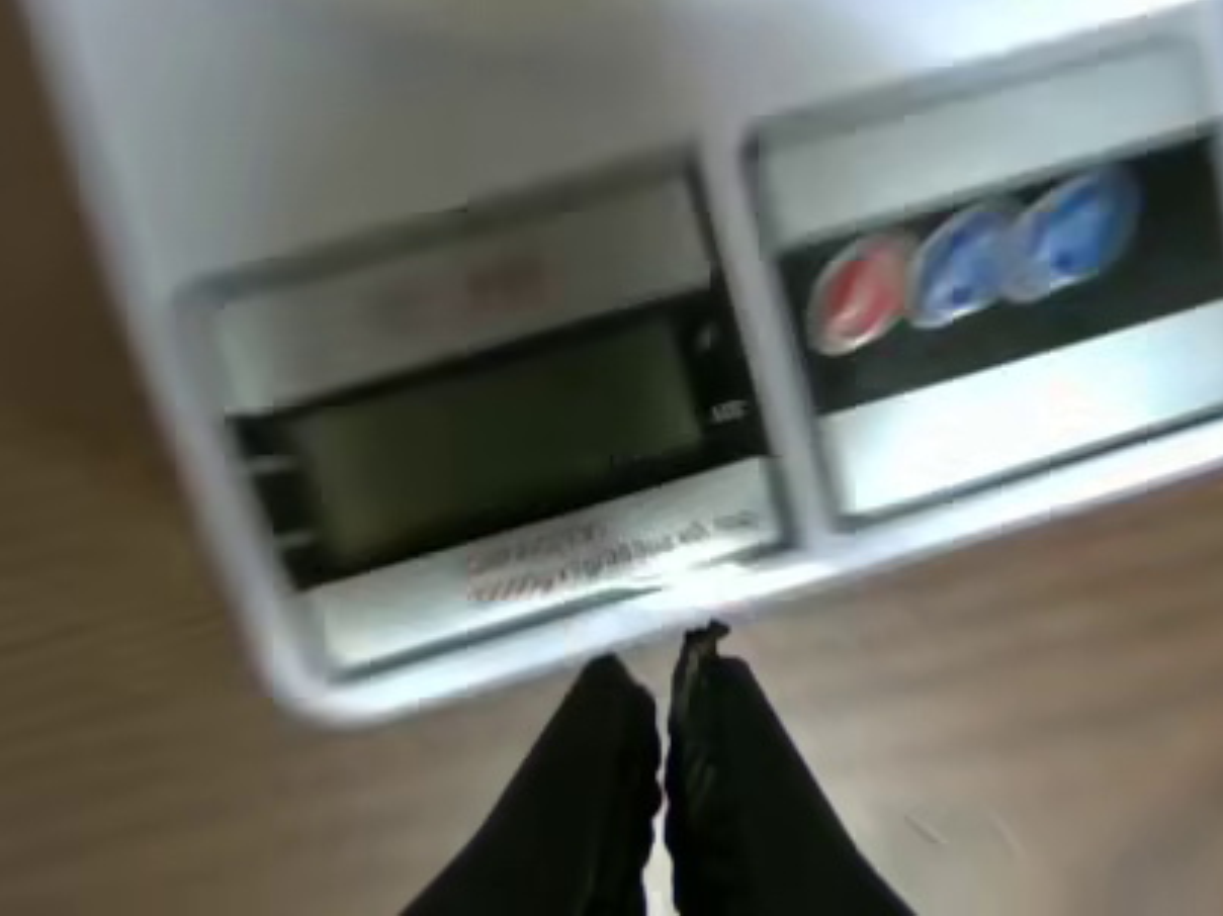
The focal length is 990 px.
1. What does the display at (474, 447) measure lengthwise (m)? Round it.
roughly 0.05 meters
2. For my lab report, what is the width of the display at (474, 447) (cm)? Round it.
roughly 2 centimeters
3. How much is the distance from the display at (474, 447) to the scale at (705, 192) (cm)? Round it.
roughly 4 centimeters
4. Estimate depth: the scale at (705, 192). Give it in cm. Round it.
roughly 13 centimeters
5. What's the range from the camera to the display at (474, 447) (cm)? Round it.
roughly 13 centimeters
